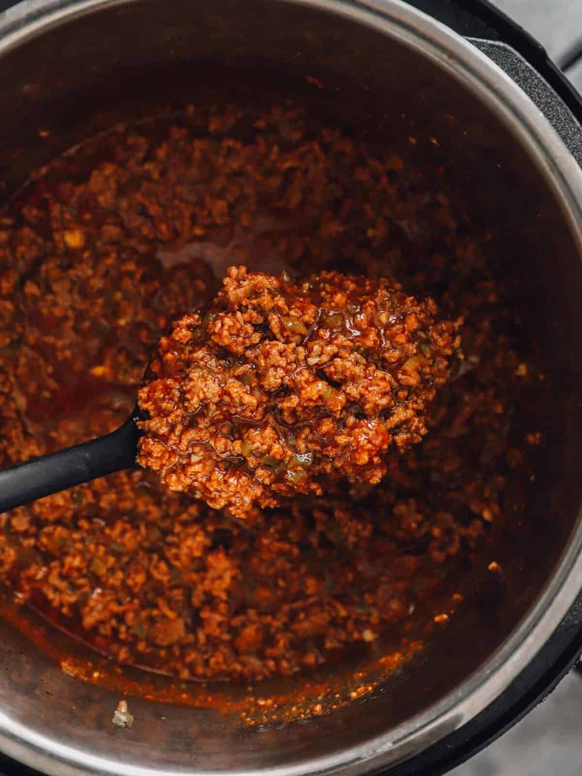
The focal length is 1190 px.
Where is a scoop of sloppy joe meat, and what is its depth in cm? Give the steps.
Position in the image: (291, 386)
Endpoints: (139, 442), (459, 325)
Span in pixels = sqrt((459 - 139)^2 + (442 - 325)^2) = 341 px
Real span ≈ 10.2 cm
Distance = focal length * real span / span in pixels = 1190 * 10.2 / 341 = 35.6 cm
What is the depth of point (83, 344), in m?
0.42
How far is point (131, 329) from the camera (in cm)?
41.8
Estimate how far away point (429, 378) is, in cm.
37.2
